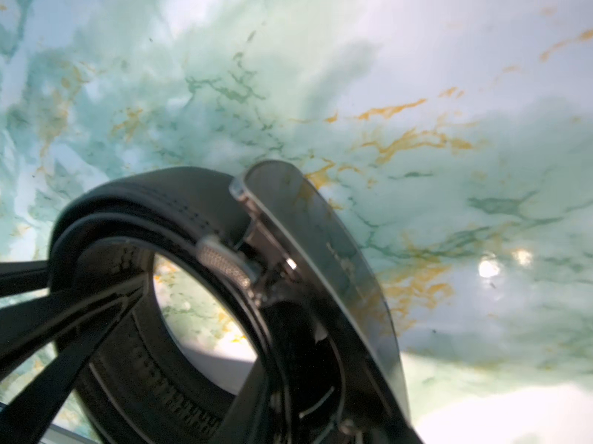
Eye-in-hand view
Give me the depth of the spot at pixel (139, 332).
About 14.2 cm

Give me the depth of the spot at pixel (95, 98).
About 11.7 cm

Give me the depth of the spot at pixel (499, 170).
About 6.7 cm

